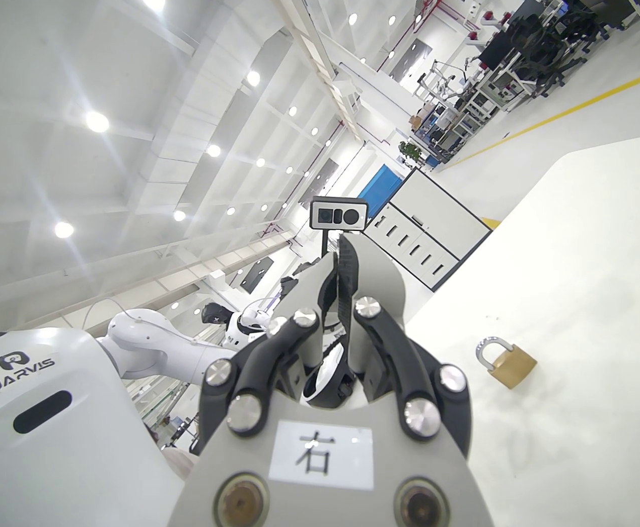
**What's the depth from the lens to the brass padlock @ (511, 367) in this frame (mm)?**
About 259 millimeters.

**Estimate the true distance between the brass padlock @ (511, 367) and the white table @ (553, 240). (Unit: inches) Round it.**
About 9 inches.

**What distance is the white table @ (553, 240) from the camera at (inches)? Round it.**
About 14 inches.

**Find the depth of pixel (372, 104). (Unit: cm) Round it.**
About 552 centimeters.

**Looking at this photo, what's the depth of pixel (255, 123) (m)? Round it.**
About 4.74 meters.

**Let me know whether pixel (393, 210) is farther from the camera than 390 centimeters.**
No.

